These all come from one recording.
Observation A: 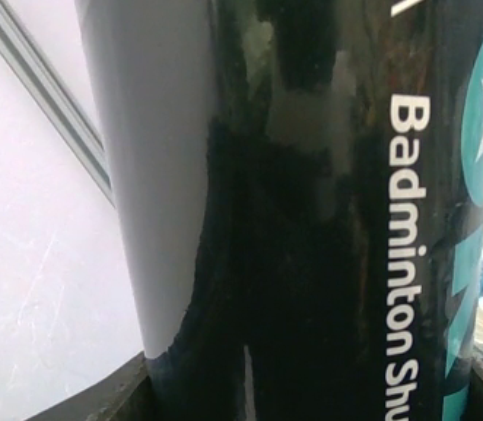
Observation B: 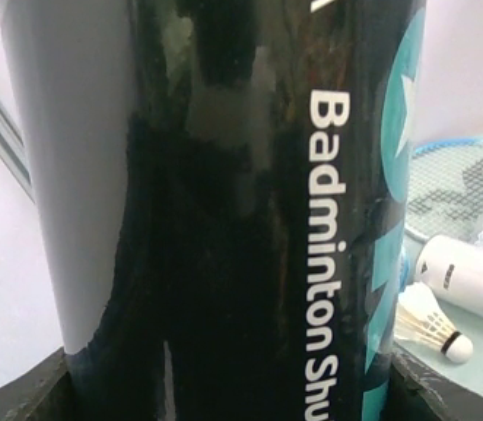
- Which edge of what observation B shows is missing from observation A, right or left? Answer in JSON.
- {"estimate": "right"}
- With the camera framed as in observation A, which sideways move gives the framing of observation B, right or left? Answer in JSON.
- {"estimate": "right"}
